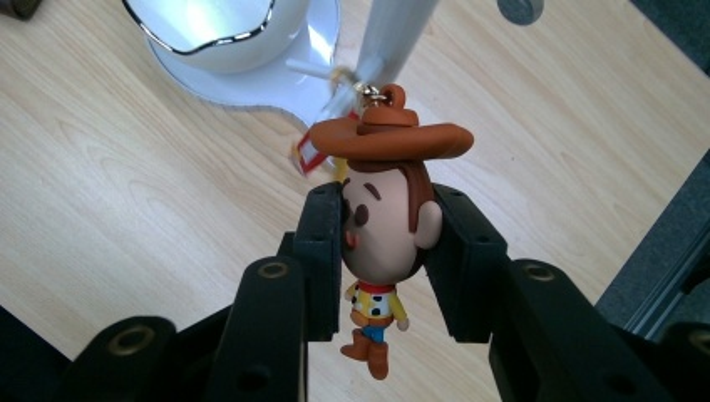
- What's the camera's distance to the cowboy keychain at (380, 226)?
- about 0.093m
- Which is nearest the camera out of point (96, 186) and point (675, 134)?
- point (96, 186)
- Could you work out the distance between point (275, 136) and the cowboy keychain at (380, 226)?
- about 0.252m
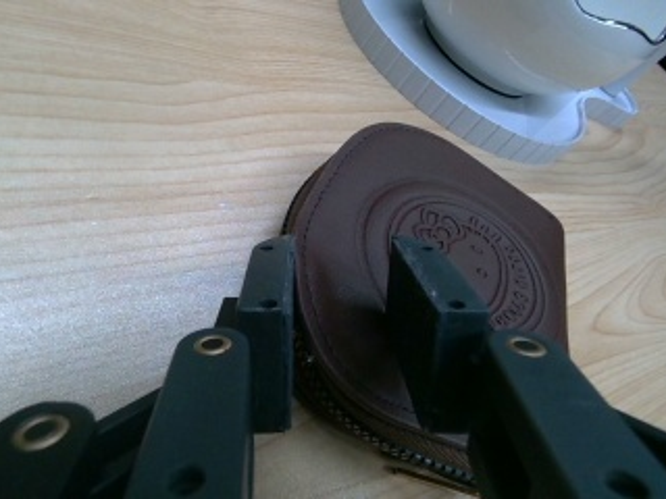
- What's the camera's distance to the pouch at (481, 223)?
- about 0.166m
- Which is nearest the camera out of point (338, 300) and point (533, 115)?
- point (338, 300)
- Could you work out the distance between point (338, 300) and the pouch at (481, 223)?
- about 0.086m
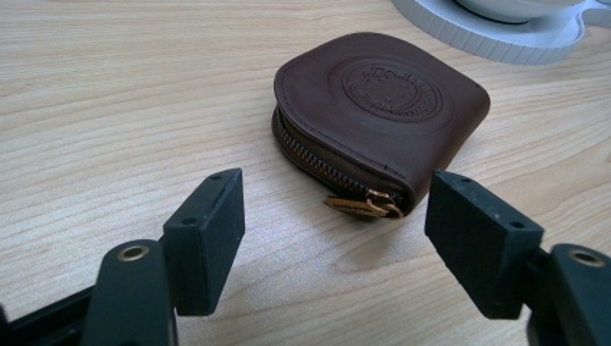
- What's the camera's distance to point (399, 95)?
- about 0.146m
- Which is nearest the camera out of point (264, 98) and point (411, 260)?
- point (411, 260)
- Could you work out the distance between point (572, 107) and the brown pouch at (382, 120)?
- about 0.178m
